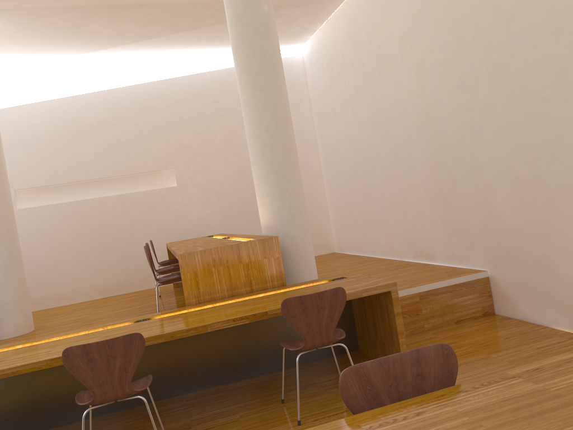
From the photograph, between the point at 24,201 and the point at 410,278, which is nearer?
the point at 410,278

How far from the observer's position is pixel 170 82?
23.6ft

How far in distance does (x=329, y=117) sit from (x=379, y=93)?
160 cm

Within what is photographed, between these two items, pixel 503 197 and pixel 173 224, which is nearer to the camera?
pixel 503 197

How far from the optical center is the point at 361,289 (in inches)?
122

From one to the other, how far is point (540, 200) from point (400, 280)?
1.38 m

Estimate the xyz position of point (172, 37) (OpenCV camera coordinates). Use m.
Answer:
(-1.46, -2.27, 6.35)

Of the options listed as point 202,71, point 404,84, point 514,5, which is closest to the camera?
point 514,5

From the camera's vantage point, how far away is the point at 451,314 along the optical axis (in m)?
4.13

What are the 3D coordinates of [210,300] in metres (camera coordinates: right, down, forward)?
(-0.56, 0.62, 3.63)

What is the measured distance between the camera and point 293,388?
10.8 feet

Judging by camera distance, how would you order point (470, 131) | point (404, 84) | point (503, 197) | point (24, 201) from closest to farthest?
1. point (503, 197)
2. point (470, 131)
3. point (404, 84)
4. point (24, 201)

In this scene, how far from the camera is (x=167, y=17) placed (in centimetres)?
575

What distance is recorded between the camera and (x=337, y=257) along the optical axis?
23.2ft

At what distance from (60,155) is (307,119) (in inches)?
142

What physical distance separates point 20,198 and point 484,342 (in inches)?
242

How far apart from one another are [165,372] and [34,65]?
16.6 ft

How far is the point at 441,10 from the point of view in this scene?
4.27 m

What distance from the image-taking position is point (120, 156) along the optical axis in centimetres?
698

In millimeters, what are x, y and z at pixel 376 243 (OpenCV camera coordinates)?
(1140, 366, 6297)

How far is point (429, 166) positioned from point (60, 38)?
4504 millimetres

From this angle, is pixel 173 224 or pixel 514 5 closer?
pixel 514 5

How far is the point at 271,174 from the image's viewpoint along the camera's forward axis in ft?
13.9
